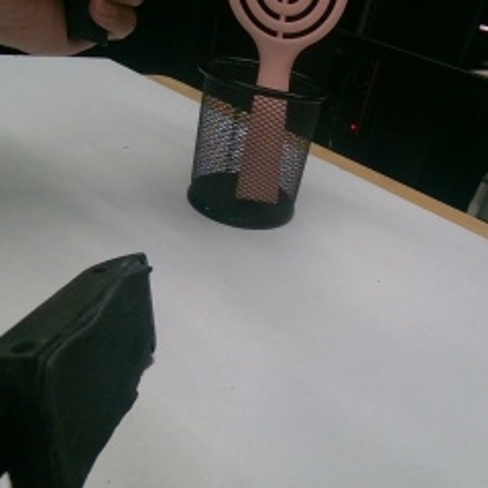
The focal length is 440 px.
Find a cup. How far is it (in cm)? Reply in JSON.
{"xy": [257, 120], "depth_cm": 27.9}
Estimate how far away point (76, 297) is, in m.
0.072
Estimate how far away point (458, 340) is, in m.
0.266
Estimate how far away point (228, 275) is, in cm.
26.4
